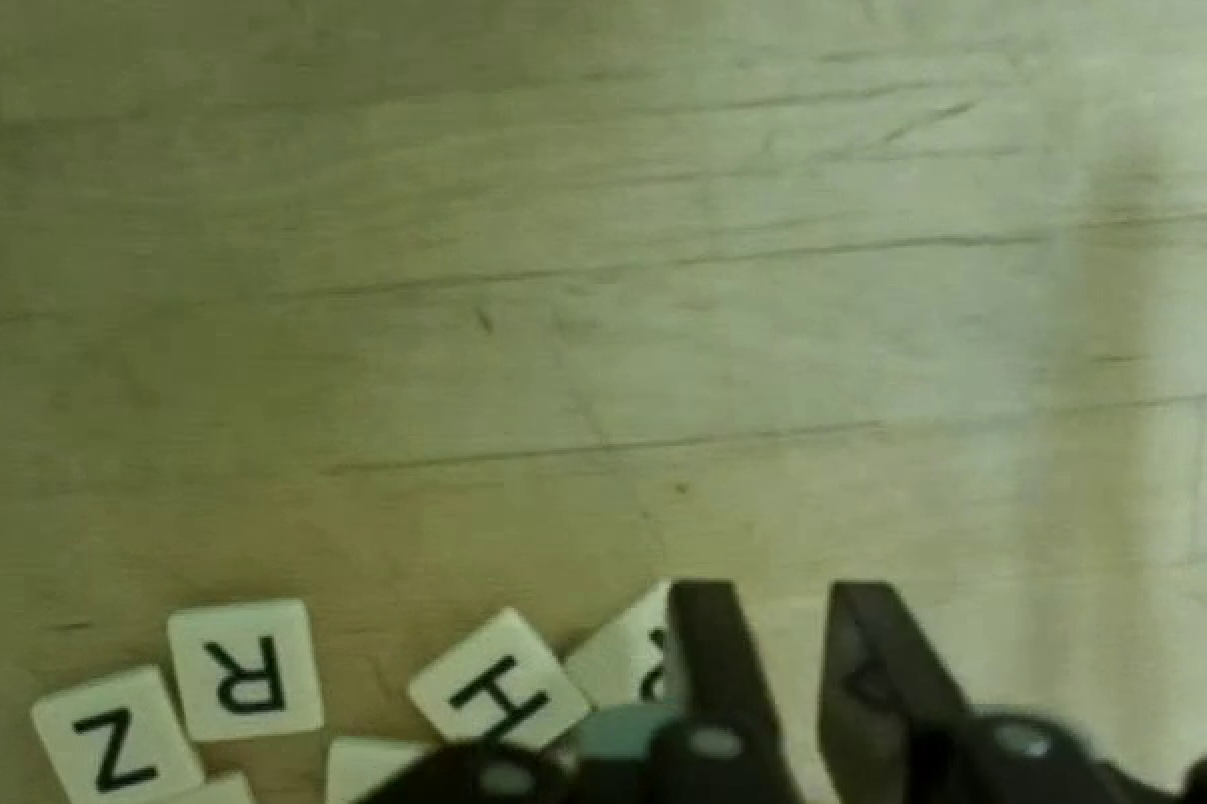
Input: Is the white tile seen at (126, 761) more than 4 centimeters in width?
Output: No.
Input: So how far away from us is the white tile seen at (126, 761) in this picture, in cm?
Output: 20.3 centimeters.
